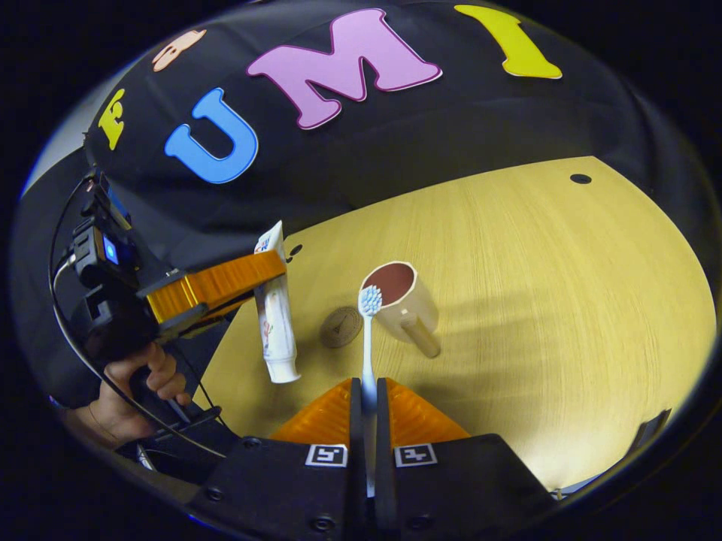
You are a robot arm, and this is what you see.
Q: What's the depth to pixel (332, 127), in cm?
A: About 47.6 centimeters.
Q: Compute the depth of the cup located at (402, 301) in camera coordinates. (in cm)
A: Looks like 24.8 centimeters.
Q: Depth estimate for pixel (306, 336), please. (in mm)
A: About 436 millimeters from the camera.
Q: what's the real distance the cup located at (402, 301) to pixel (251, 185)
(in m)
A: It comes to 0.672 meters.
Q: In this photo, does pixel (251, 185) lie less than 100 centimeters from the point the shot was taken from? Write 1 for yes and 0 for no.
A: 1
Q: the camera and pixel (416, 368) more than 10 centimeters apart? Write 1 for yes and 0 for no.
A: 1
